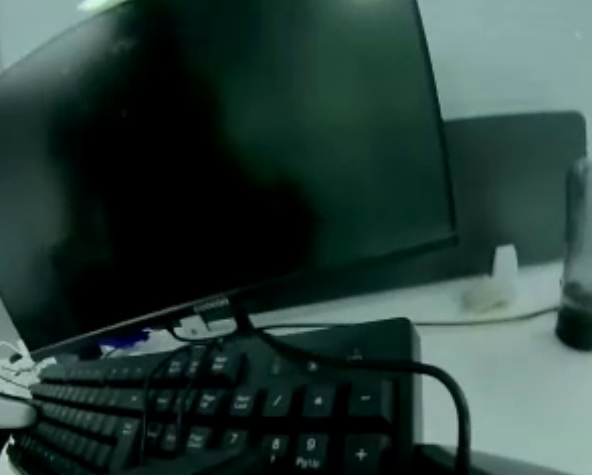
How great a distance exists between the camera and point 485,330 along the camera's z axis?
0.329 m

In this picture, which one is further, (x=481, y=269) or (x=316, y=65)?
(x=481, y=269)

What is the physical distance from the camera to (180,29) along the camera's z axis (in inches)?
11.72

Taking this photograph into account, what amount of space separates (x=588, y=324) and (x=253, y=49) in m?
0.460

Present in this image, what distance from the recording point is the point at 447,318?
0.374m

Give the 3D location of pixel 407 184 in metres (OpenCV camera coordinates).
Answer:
(0.125, -0.062, 0.335)

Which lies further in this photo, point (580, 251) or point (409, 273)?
point (409, 273)

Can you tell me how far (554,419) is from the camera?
7.32 inches

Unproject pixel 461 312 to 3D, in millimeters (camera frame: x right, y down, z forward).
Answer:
(230, 100, 377)

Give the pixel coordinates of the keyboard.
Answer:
(203,401)

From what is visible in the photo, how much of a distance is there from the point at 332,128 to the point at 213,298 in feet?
0.758

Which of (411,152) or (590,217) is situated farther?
(411,152)

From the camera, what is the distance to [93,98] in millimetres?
307

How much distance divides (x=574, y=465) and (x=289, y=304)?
0.440 metres

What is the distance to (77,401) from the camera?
137mm

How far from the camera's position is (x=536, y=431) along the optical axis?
18.4 centimetres

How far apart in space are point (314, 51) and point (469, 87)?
0.863 feet

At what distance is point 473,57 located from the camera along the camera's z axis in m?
0.394
